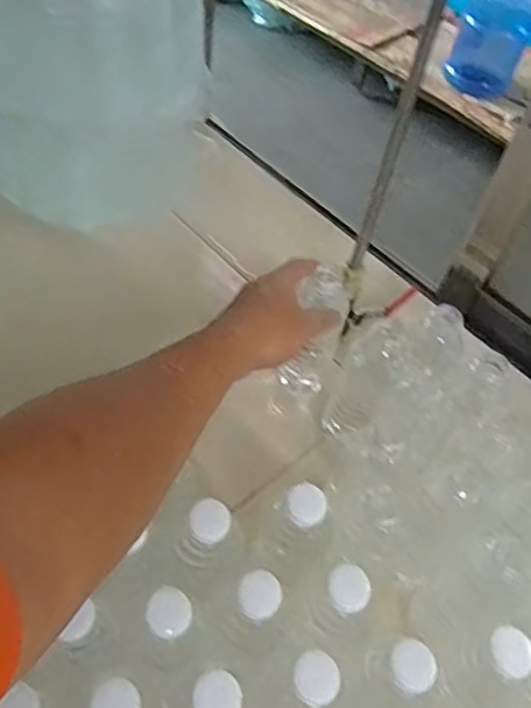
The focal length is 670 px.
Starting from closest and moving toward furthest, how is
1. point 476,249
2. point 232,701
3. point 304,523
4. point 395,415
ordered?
point 232,701 → point 304,523 → point 395,415 → point 476,249

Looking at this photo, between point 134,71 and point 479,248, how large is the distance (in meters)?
0.448

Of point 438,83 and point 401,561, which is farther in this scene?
point 438,83

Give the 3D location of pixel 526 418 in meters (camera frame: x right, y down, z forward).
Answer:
(0.213, 0.051, 0.568)

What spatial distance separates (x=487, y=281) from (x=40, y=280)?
1.912ft

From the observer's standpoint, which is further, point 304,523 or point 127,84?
point 127,84

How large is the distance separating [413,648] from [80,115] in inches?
23.61

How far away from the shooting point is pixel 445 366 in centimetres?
60.9

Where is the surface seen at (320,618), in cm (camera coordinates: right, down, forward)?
(3.8, 18.5, 49.5)

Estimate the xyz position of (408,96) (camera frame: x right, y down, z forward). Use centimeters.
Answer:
(11.9, -21.5, 54.8)

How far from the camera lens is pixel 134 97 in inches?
26.77

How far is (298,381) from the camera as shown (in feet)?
2.440

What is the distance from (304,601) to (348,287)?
1.118 feet

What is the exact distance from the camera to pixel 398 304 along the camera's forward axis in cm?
79.5

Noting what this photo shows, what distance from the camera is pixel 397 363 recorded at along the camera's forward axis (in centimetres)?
60.0

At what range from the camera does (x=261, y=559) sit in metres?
0.512

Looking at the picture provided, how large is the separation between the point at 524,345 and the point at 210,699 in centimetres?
56.7

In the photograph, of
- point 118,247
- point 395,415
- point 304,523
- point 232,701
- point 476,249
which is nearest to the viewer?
point 232,701

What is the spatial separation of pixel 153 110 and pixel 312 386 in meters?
0.350

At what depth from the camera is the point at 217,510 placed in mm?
461

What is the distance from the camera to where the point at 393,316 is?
31.21 inches

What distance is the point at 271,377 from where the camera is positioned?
0.740 m
